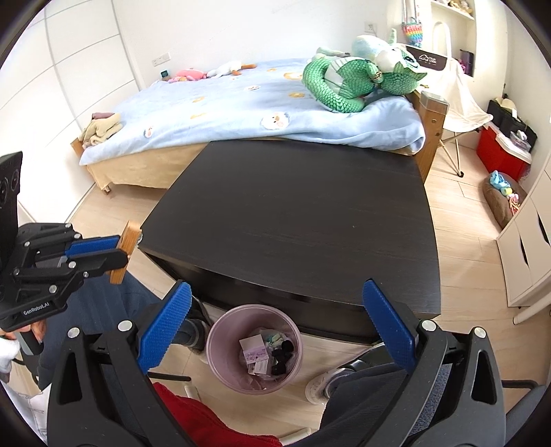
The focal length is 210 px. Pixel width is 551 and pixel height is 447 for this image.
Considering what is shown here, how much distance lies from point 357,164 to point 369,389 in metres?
0.427

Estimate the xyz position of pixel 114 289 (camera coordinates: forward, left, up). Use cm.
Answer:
(26.8, 26.9, -11.1)

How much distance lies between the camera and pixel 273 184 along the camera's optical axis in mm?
434

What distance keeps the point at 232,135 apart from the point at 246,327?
0.553 m

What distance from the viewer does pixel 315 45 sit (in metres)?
1.090

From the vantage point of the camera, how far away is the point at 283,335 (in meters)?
0.550

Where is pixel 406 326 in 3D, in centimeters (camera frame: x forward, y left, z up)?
(6.5, -5.3, -4.2)

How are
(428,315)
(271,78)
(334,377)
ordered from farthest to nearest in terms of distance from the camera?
(271,78) → (334,377) → (428,315)

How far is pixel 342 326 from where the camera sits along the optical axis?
43.7cm

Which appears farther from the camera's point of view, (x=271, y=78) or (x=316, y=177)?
(x=271, y=78)

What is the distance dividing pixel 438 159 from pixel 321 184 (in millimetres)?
1140

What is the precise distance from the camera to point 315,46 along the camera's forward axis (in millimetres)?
1096

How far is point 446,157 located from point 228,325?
1498 mm

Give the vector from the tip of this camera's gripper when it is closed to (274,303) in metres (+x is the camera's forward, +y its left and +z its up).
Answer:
(0.305, 0.003, -0.136)

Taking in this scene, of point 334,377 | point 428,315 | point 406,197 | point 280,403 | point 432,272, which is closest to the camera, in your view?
point 428,315

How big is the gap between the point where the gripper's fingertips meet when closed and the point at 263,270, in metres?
0.187

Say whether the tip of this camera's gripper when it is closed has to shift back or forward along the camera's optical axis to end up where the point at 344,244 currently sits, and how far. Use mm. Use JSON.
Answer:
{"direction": "forward", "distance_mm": 190}

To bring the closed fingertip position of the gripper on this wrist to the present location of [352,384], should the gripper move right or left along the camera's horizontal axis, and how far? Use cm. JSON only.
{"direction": "right", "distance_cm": 8.6}

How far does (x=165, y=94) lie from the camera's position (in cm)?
118.2

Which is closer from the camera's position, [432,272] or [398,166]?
[432,272]

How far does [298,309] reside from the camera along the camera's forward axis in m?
0.419

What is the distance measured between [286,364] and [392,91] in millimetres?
861

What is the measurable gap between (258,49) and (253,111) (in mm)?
1147

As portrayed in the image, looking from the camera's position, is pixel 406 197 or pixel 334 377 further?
pixel 334 377

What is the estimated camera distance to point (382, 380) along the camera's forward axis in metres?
0.137

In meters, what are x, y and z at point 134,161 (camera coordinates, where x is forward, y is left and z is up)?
(0.823, 0.670, 0.295)

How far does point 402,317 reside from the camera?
0.235 ft
